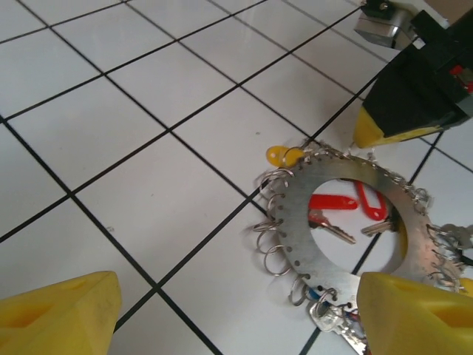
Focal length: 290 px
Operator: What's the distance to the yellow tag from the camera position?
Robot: 277 mm
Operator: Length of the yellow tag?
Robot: 35 mm
